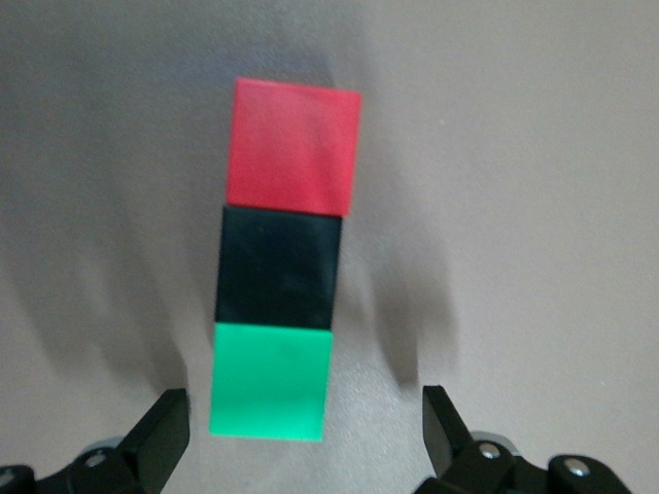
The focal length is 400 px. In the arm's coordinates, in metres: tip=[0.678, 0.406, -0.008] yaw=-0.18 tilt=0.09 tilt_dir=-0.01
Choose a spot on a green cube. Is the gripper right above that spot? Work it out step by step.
Green cube: at (271, 383)
Spot straight below the gripper: (305, 393)
Error right in the picture: about -0.011 m
Error up in the picture: about 0.023 m
Picture right, in the arm's axes = (cos(yaw), sin(yaw)) = (cos(-0.18), sin(-0.18)) = (0.984, -0.179)
Picture up, in the arm's axes = (-sin(yaw), cos(yaw)) = (0.179, 0.984)
Move = error right * picture right + error up * picture up = -0.011 * (0.984, -0.179) + 0.023 * (0.179, 0.984) = (-0.007, 0.025) m
Goal = tip + move = (0.678, 0.406) + (-0.007, 0.025) = (0.671, 0.431) m
Distance to move = sqrt((-0.007)^2 + 0.025^2) = 0.026 m
Lined up (within 0.02 m)? 0.026 >= 0.02, so no
